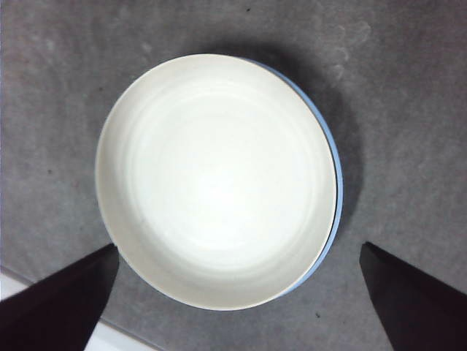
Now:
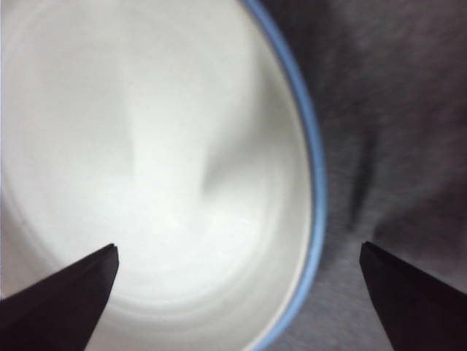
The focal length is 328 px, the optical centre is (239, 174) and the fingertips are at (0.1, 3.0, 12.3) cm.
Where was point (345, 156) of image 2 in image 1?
[351, 175]
